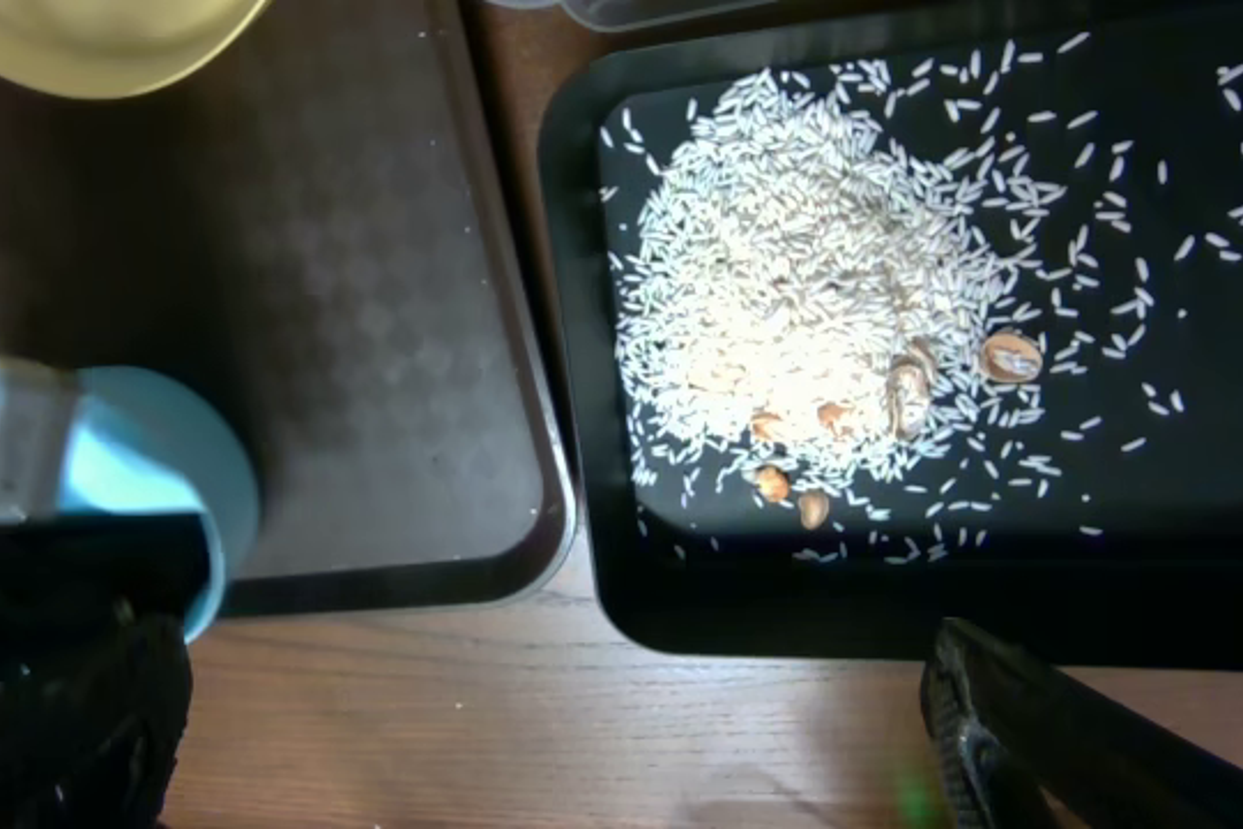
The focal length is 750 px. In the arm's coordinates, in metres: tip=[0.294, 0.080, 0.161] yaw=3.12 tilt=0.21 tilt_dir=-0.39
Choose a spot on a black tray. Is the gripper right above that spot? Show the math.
Black tray: pixel (1154, 595)
Where the gripper would land: (649, 343)
Offset right in the image ≈ 0.168 m
Offset up in the image ≈ -0.072 m
Image right, in the arm's axes = (cos(yaw), sin(yaw)) = (cos(3.12), sin(3.12)) = (-1.000, 0.022)
Image up, in the arm's axes = (-sin(yaw), cos(yaw)) = (-0.022, -1.000)
Move = offset right × image right + offset up × image up = 0.168 × (-1.000, 0.022) + (-0.072) × (-0.022, -1.000) = (-0.166, 0.076) m
Target = tip + move = (0.294, 0.080) + (-0.166, 0.076) = (0.128, 0.156) m
Distance to move = √((-0.166)² + 0.076²) = 0.183 m
Lined up (within 0.02 m)? 0.183 ≥ 0.02, so no
